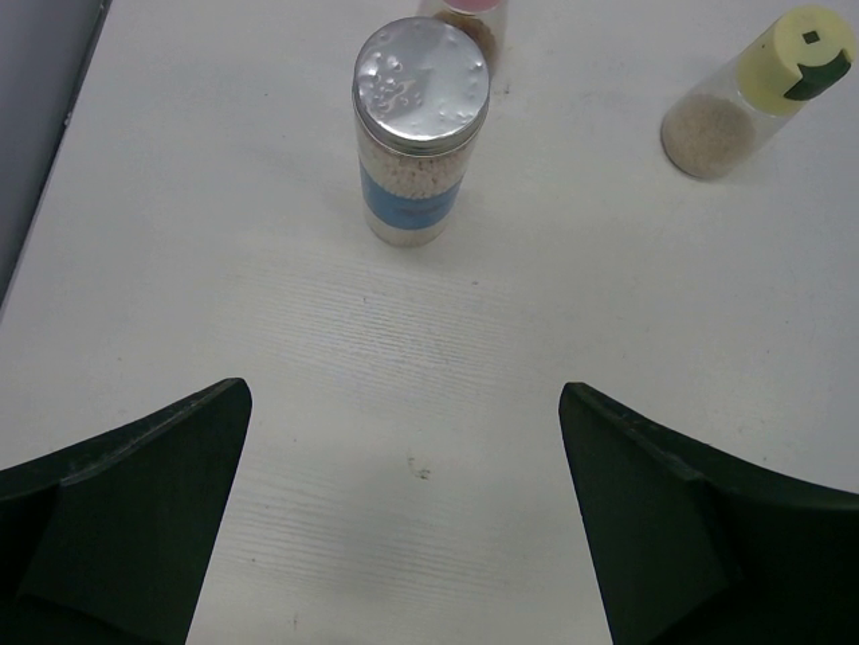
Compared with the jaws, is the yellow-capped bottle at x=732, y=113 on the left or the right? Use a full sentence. To center on the yellow-capped bottle at x=732, y=113, the arm must translate right.
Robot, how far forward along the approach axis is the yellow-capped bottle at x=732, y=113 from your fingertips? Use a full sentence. Along the gripper's pointing direction, the yellow-capped bottle at x=732, y=113 lies ahead of the fingertips by 22.2 cm.
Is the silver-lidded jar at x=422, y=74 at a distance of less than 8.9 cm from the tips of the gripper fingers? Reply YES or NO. NO.
